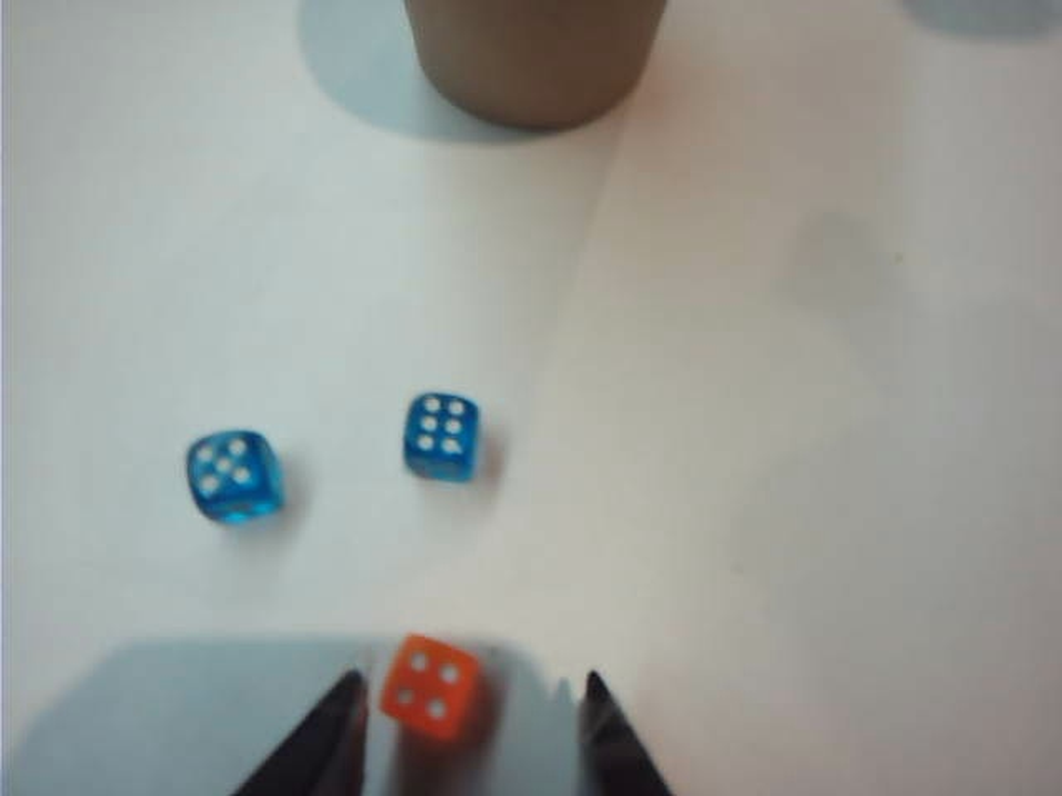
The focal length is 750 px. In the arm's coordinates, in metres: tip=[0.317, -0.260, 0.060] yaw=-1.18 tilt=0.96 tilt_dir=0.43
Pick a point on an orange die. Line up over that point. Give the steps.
Orange die: at (428, 689)
Spot straight below the gripper: (492, 714)
Offset right in the picture ≈ -0.007 m
Offset up in the picture ≈ 0.003 m
Picture right, in the arm's axes = (cos(yaw), sin(yaw)) = (cos(-1.18), sin(-1.18)) = (0.381, -0.925)
Picture up, in the arm's axes = (-sin(yaw), cos(yaw)) = (0.925, 0.381)
Move = offset right × picture right + offset up × picture up = -0.007 × (0.381, -0.925) + 0.003 × (0.925, 0.381) = (0.000, 0.008) m
Target = tip + move = (0.317, -0.260) + (0.000, 0.008) = (0.317, -0.252) m
Length of the move = √(0.000² + 0.008²) = 0.008 m
Lined up before the move (within 0.02 m)? 0.008 < 0.02, so yes
